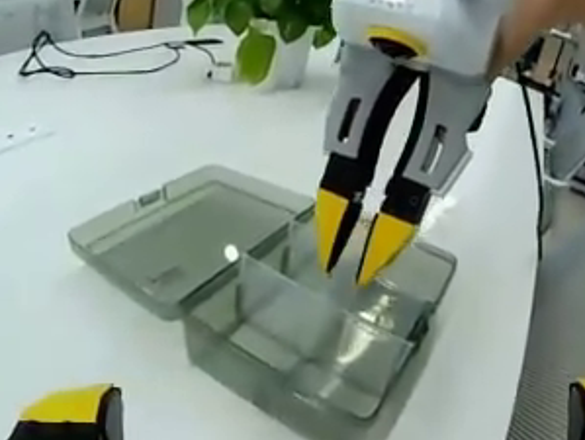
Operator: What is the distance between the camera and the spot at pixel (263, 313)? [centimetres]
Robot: Roughly 26.3 centimetres
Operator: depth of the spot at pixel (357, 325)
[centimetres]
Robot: Roughly 21.3 centimetres
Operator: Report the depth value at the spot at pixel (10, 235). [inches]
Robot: Roughly 11.4 inches
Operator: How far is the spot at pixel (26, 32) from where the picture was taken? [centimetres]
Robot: Roughly 88.4 centimetres
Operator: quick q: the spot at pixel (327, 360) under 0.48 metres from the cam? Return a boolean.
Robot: True
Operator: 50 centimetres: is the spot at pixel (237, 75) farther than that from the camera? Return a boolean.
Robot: True
